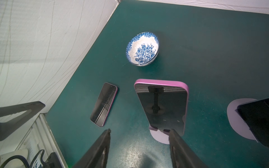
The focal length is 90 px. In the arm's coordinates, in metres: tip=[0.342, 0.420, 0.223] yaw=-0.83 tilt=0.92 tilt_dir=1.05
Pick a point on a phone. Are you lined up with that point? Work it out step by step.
Phone: at (161, 104)
Spot straight below the gripper: (159, 128)
Offset right in the picture ≈ 0.018 m
Offset up in the picture ≈ 0.033 m
Picture right, in the arm's axes = (cos(yaw), sin(yaw)) = (cos(-0.83), sin(-0.83)) = (0.675, -0.738)
Picture up, in the arm's axes = (-sin(yaw), cos(yaw)) = (0.738, 0.675)
Move = offset right · picture right + offset up · picture up = 0.018 · (0.675, -0.738) + 0.033 · (0.738, 0.675) = (0.037, 0.009) m
Goal = tip + move = (0.342, 0.420) + (0.037, 0.009) = (0.379, 0.429) m
Length of the move = √(0.037² + 0.009²) = 0.038 m
Lined up (within 0.02 m)? 0.038 ≥ 0.02, so no
